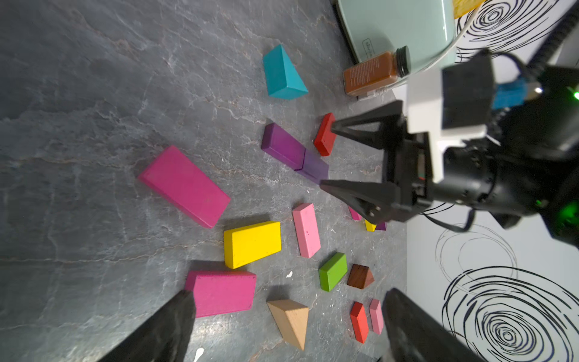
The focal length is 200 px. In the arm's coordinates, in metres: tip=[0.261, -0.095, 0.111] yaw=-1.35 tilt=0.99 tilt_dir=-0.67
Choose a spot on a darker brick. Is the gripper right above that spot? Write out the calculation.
Darker brick: at (313, 164)
Going straight down, the gripper lands at: (190, 259)
Offset right in the picture ≈ 0.154 m
Offset up in the picture ≈ 0.088 m
Picture right, in the arm's axes = (cos(yaw), sin(yaw)) = (cos(-1.35), sin(-1.35)) = (0.219, -0.976)
Picture up, in the arm's axes = (-sin(yaw), cos(yaw)) = (0.976, 0.219)
Move = offset right × picture right + offset up × picture up = 0.154 × (0.219, -0.976) + 0.088 × (0.976, 0.219) = (0.120, -0.131) m
Target = tip + move = (0.261, -0.095) + (0.120, -0.131) = (0.381, -0.226) m
Length of the move = √(0.120² + (-0.131)²) = 0.178 m
Lined up (within 0.02 m)? 0.178 ≥ 0.02, so no
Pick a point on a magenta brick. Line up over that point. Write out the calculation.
Magenta brick: at (221, 293)
Going straight down, the gripper lands at: (190, 259)
Offset right in the picture ≈ 0.020 m
Offset up in the picture ≈ -0.027 m
Picture right, in the arm's axes = (cos(yaw), sin(yaw)) = (cos(-1.35), sin(-1.35)) = (0.219, -0.976)
Picture up, in the arm's axes = (-sin(yaw), cos(yaw)) = (0.976, 0.219)
Move = offset right × picture right + offset up × picture up = 0.020 × (0.219, -0.976) + (-0.027) × (0.976, 0.219) = (-0.022, -0.025) m
Target = tip + move = (0.261, -0.095) + (-0.022, -0.025) = (0.239, -0.120) m
Length of the move = √((-0.022)² + (-0.025)²) = 0.033 m
Lined up already (within 0.02 m)? 0.033 ≥ 0.02, so no
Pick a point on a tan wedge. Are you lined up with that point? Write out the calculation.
Tan wedge: at (291, 319)
Going straight down, the gripper lands at: (190, 259)
Offset right in the picture ≈ 0.091 m
Offset up in the picture ≈ -0.070 m
Picture right, in the arm's axes = (cos(yaw), sin(yaw)) = (cos(-1.35), sin(-1.35)) = (0.219, -0.976)
Picture up, in the arm's axes = (-sin(yaw), cos(yaw)) = (0.976, 0.219)
Move = offset right × picture right + offset up × picture up = 0.091 × (0.219, -0.976) + (-0.070) × (0.976, 0.219) = (-0.048, -0.104) m
Target = tip + move = (0.261, -0.095) + (-0.048, -0.104) = (0.213, -0.199) m
Length of the move = √((-0.048)² + (-0.104)²) = 0.115 m
Lined up (within 0.02 m)? 0.115 ≥ 0.02, so no
